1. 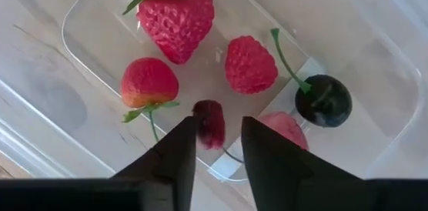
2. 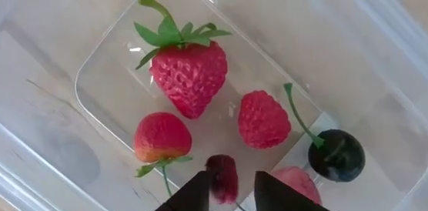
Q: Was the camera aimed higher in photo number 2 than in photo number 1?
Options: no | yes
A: yes
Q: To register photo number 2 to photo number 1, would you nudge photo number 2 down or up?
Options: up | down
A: up
